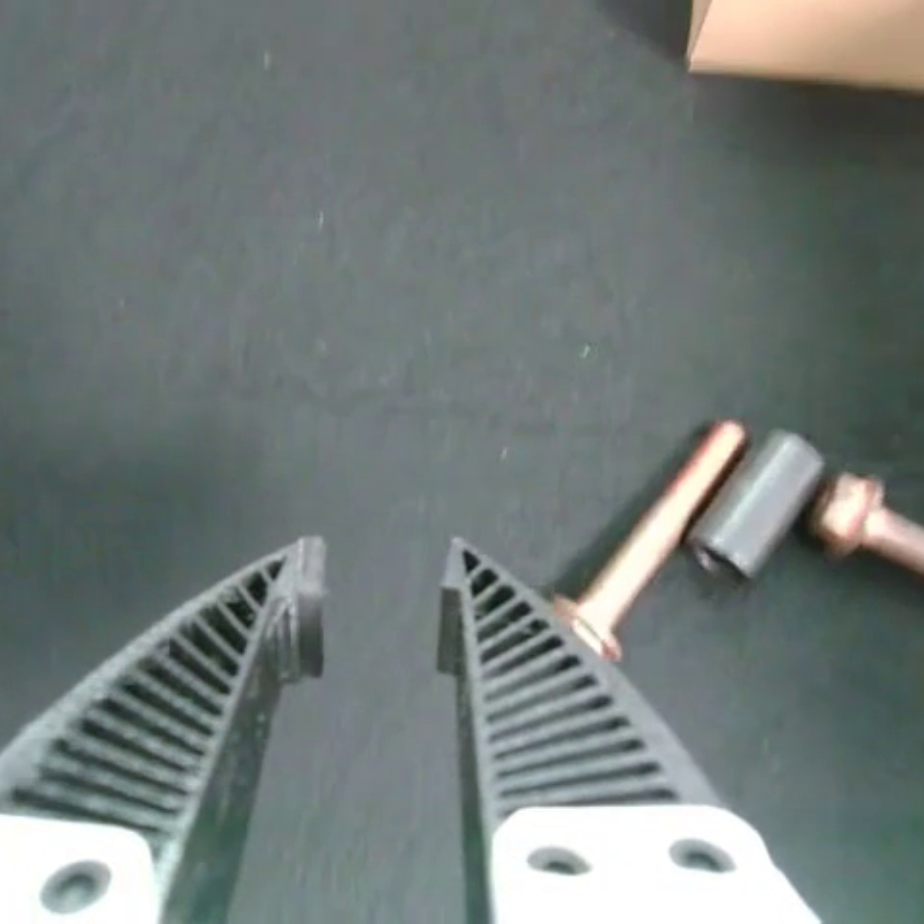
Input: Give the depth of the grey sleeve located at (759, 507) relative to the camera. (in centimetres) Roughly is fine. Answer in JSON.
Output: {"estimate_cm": 20}
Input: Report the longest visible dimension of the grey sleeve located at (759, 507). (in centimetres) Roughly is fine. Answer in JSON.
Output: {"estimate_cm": 4}
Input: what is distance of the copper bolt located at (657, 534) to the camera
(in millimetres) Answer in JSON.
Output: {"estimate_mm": 209}
